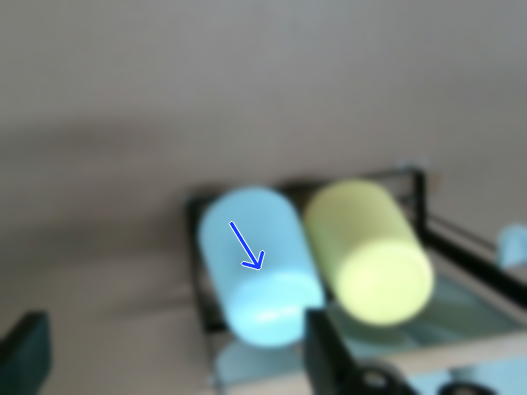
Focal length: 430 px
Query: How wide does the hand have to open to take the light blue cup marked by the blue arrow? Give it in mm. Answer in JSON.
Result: {"estimate_mm": 65}
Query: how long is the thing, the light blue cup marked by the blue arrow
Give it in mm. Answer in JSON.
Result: {"estimate_mm": 106}
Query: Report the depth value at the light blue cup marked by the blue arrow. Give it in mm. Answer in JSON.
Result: {"estimate_mm": 249}
